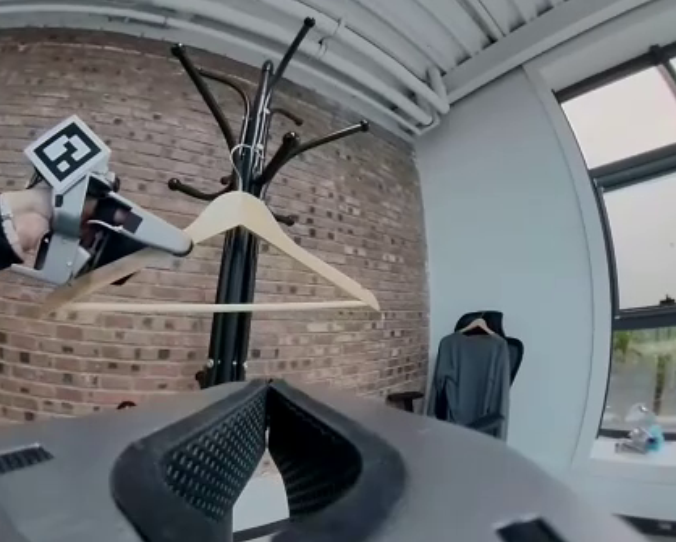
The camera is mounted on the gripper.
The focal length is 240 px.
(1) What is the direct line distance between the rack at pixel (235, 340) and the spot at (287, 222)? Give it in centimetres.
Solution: 26.5 centimetres
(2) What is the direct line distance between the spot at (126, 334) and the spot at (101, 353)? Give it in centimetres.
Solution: 12.5 centimetres
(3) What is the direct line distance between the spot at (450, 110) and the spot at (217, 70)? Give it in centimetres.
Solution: 174.8 centimetres
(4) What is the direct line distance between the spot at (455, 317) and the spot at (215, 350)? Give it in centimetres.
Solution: 175.6 centimetres
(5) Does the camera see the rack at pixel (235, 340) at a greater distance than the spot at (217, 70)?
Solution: No
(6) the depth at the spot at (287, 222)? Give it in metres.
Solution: 0.476 metres
